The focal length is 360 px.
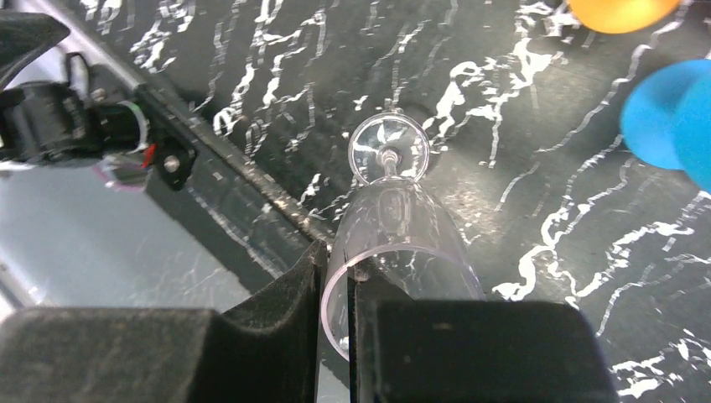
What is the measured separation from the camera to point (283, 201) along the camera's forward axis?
415 millimetres

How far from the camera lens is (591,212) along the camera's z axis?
11.51 inches

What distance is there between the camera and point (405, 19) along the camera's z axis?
31.5 cm

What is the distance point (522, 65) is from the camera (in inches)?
11.33

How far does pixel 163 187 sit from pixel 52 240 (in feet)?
1.084

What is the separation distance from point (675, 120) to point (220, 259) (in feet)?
1.512

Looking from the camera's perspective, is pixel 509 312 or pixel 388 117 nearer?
pixel 509 312

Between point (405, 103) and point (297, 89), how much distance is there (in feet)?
0.381

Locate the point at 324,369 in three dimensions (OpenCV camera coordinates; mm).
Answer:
(-40, 203, 446)

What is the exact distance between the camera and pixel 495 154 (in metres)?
0.311

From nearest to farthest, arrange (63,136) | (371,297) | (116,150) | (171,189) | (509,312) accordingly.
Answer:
1. (509,312)
2. (371,297)
3. (63,136)
4. (116,150)
5. (171,189)

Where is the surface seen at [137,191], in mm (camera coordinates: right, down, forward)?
(-310, -19, 513)

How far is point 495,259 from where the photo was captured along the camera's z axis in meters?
0.332

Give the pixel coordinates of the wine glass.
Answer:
[402, 227]

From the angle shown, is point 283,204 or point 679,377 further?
point 283,204

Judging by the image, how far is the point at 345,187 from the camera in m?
0.377

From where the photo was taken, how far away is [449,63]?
1.014ft

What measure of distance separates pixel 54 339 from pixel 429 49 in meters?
0.329
